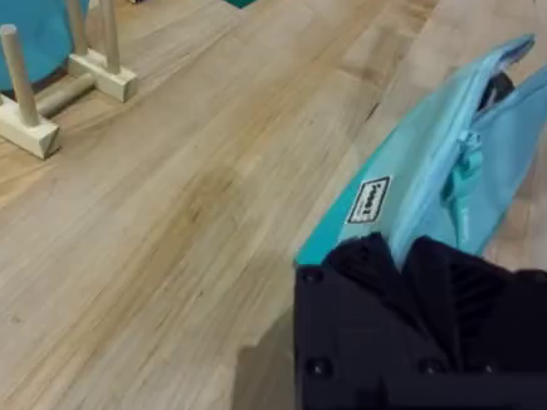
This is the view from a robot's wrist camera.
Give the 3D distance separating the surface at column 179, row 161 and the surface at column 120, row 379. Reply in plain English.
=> Measured point to point, the surface at column 179, row 161 and the surface at column 120, row 379 are 133mm apart.
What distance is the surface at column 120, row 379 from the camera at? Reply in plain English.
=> From where the picture was taken, the surface at column 120, row 379 is about 200mm away.
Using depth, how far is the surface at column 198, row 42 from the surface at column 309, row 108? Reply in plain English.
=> The direct distance between the surface at column 198, row 42 and the surface at column 309, row 108 works out to 105mm.
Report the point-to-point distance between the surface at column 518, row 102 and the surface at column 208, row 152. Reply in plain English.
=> Measured in 3D, the distance from the surface at column 518, row 102 to the surface at column 208, row 152 is 181mm.
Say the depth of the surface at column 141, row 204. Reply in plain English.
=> Seen from the camera, the surface at column 141, row 204 lies at a depth of 259mm.
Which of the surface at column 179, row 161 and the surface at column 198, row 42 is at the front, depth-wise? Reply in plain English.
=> Measured from the camera, the closer of the surface at column 179, row 161 and the surface at column 198, row 42 is the surface at column 179, row 161.
